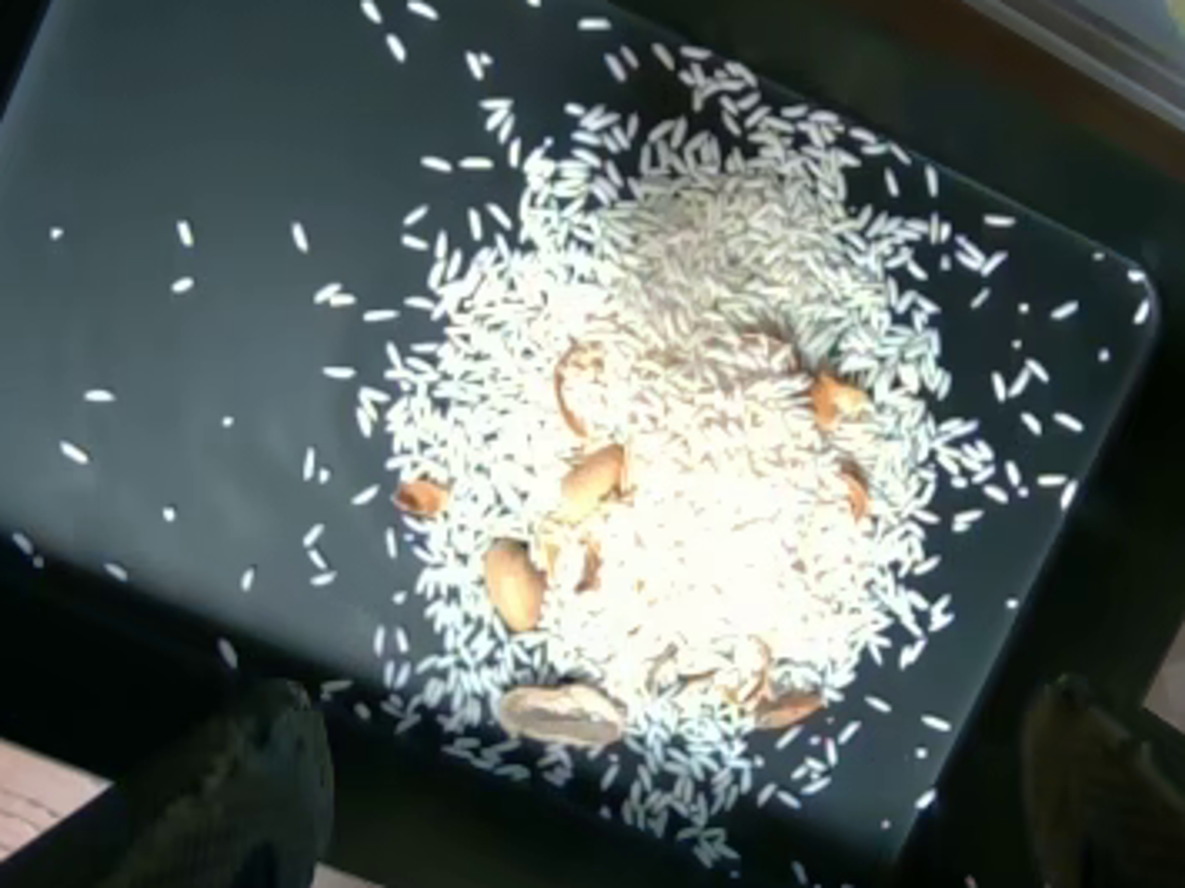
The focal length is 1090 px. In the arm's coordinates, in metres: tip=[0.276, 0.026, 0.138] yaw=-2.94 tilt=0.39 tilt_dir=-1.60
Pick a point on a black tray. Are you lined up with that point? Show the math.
Black tray: at (65, 666)
Spot straight below the gripper: (600, 459)
Gap right in the picture ≈ -0.111 m
Gap up in the picture ≈ -0.042 m
Picture right, in the arm's axes = (cos(yaw), sin(yaw)) = (cos(-2.94), sin(-2.94)) = (-0.980, -0.200)
Picture up, in the arm's axes = (-sin(yaw), cos(yaw)) = (0.200, -0.980)
Move = gap right * picture right + gap up * picture up = -0.111 * (-0.980, -0.200) + (-0.042) * (0.200, -0.980) = (0.100, 0.063) m
Goal = tip + move = (0.276, 0.026) + (0.100, 0.063) = (0.376, 0.089) m
Length of the move = sqrt(0.100^2 + 0.063^2) = 0.118 m
Lined up (within 0.02 m)? 0.118 >= 0.02, so no
